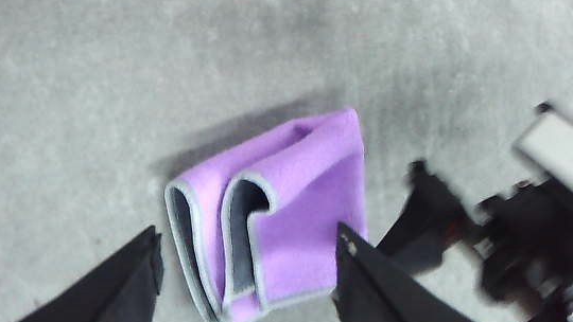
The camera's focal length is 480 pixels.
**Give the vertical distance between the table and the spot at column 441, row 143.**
0 in.

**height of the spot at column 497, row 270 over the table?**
5 in.

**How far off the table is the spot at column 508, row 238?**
5 in.

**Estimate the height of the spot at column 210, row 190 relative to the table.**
1 in.

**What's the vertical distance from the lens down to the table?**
11 in.

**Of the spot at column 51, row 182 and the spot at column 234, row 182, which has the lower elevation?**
The spot at column 51, row 182.

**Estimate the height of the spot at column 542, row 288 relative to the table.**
6 in.

